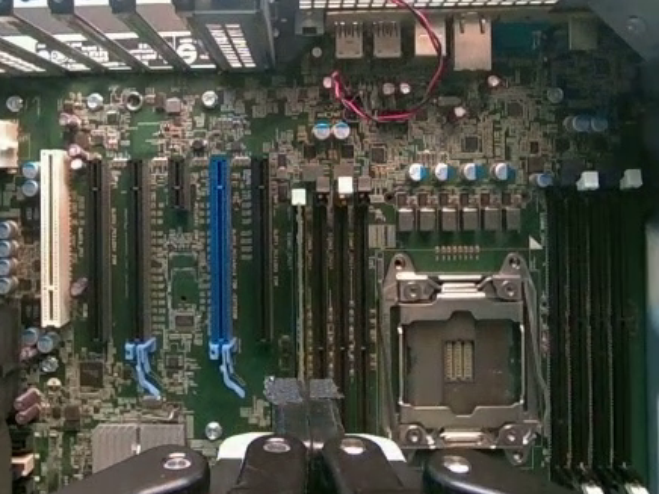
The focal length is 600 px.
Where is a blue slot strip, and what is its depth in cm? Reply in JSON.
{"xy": [222, 348], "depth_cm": 28.9}
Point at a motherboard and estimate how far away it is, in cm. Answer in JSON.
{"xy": [212, 236], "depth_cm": 29.4}
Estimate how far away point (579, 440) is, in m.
0.289
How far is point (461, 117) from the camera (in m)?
0.288
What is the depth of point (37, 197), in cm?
30.3
